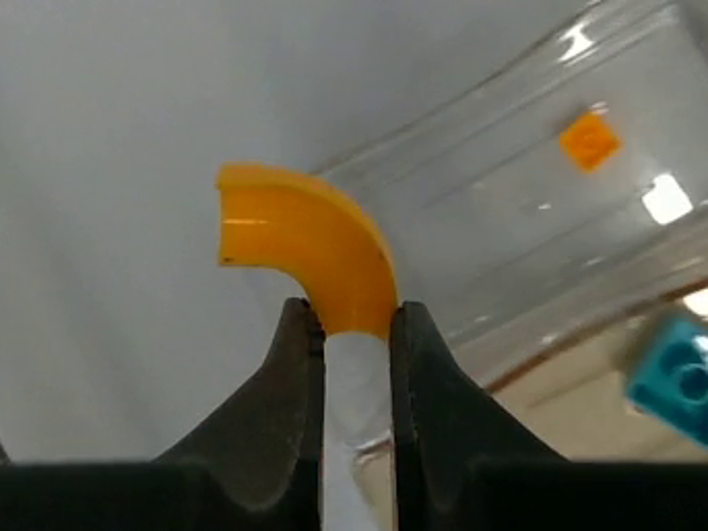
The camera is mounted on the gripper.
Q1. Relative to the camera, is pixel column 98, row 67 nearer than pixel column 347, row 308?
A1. no

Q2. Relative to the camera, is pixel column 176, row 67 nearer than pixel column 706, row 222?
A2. no

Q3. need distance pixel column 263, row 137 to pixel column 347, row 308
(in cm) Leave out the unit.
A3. 18.3

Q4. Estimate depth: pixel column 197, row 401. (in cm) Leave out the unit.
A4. 33.0

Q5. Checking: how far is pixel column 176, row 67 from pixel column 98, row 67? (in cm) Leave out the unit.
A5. 3.5

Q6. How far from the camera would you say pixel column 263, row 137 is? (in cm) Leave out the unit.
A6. 30.7

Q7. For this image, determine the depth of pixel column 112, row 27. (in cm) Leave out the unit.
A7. 31.7

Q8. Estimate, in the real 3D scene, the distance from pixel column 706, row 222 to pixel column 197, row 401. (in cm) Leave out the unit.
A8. 20.3

